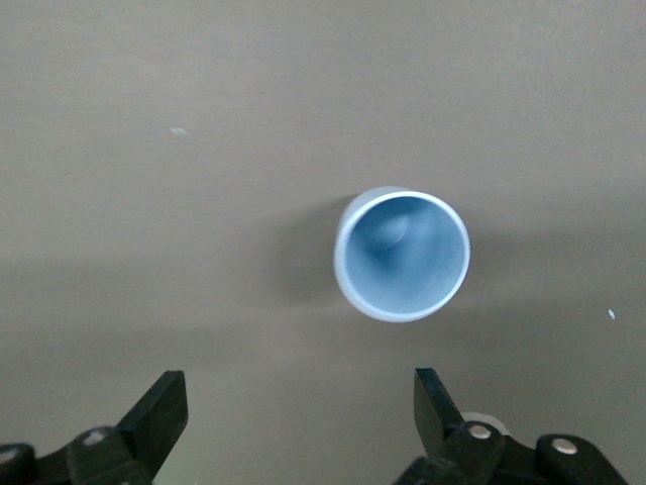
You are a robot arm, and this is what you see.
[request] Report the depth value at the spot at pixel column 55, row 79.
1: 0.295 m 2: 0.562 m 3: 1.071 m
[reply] 1
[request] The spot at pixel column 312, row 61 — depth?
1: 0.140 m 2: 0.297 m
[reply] 2
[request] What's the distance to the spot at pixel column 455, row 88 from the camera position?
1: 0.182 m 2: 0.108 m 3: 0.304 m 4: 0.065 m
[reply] 3
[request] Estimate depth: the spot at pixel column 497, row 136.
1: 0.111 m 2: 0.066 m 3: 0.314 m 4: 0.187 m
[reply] 3
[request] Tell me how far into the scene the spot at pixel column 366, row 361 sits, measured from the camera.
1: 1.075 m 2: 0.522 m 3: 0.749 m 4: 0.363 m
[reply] 4
